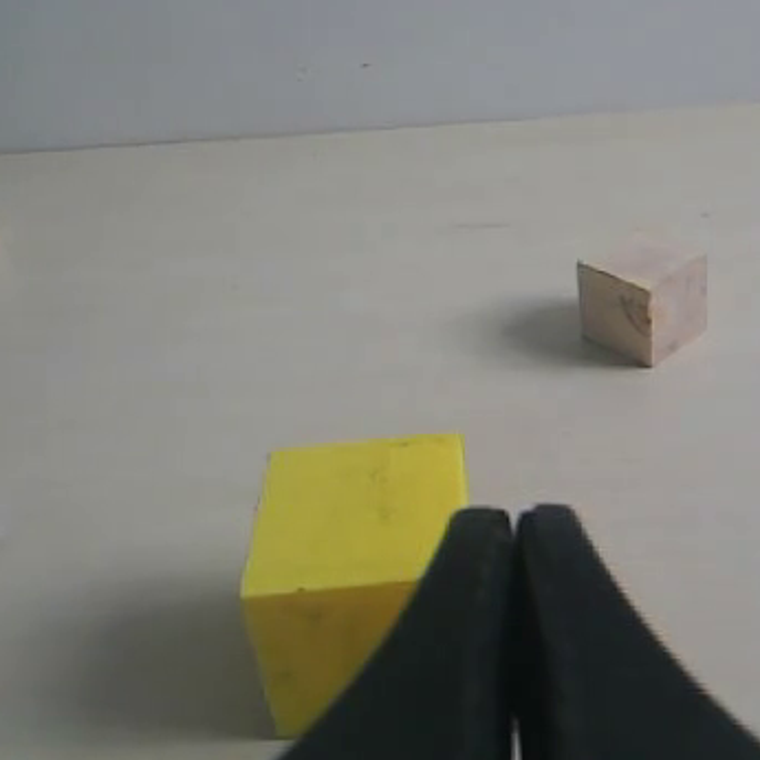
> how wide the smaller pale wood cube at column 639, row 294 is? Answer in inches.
2.1 in
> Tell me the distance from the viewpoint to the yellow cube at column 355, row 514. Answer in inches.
12.2 in
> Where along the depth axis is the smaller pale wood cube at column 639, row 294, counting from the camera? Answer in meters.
0.439 m
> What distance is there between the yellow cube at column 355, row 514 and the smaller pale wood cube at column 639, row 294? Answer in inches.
6.8 in
